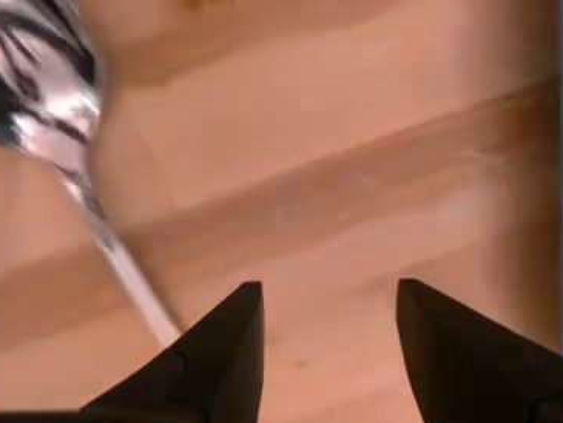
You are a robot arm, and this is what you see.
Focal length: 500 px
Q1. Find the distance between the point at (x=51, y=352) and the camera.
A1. 15.3 cm

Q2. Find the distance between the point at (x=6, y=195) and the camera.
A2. 13.1 cm

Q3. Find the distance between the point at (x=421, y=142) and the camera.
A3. 14.3 cm

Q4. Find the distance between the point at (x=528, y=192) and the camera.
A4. 15.4 cm

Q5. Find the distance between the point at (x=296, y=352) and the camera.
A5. 16.8 cm

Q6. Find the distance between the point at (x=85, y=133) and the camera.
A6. 12.2 cm

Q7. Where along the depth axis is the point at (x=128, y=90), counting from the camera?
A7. 12.5 cm

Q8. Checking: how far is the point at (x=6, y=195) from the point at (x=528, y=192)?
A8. 15.1 cm

